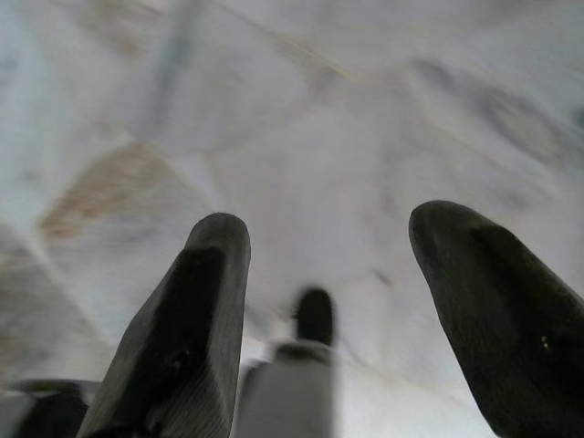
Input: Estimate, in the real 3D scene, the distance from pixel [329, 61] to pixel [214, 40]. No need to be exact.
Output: 27 cm.
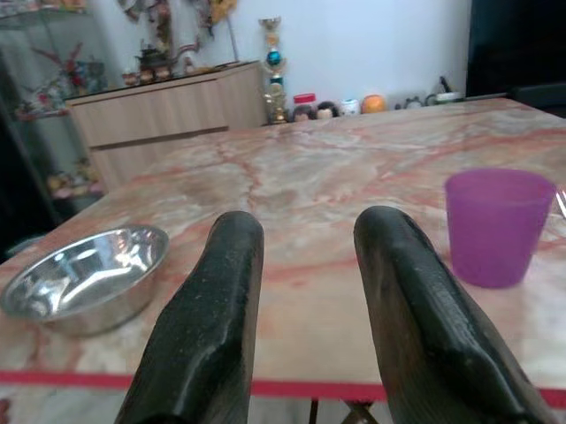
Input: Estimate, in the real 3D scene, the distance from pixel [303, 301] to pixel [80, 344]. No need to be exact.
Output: 19 cm.
